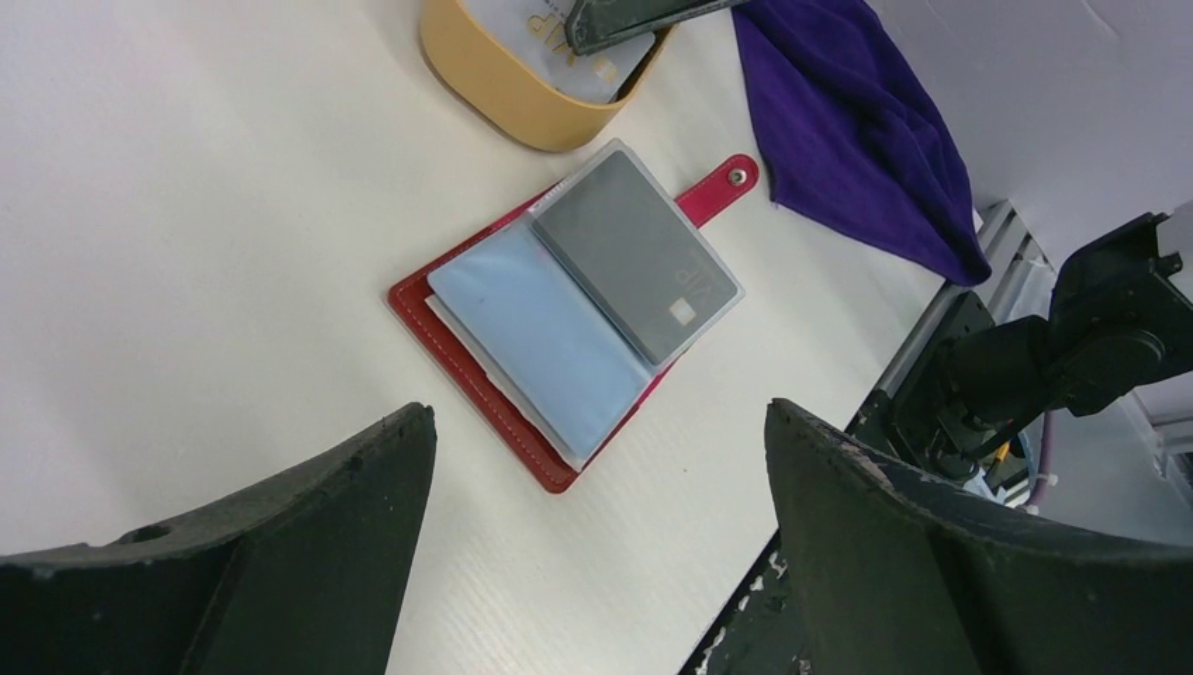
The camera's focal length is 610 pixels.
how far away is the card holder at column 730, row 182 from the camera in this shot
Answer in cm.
Roughly 33.2 cm from the viewpoint.
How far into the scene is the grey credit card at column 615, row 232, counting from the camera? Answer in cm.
28.0 cm from the camera.
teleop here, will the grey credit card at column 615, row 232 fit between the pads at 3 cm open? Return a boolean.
false
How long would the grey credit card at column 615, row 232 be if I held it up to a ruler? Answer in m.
About 0.088 m, I think.
